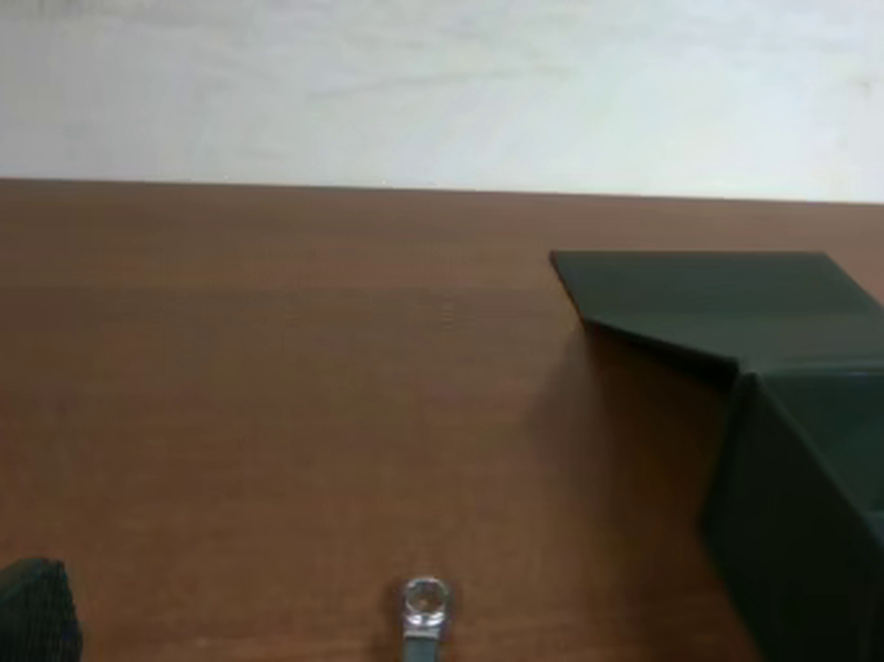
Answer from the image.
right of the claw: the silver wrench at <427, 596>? No.
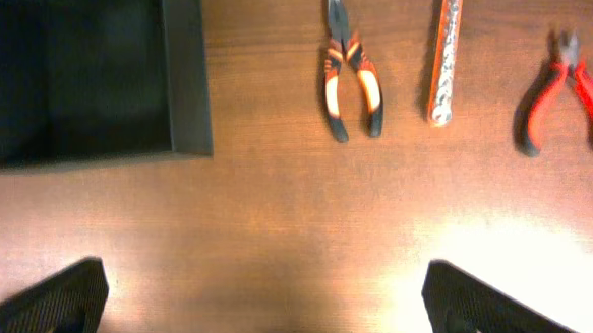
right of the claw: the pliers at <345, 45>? Yes.
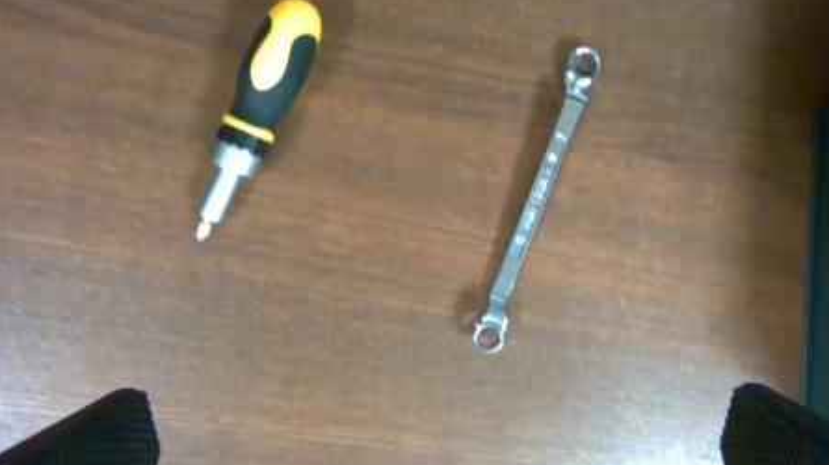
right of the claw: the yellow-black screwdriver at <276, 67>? No.
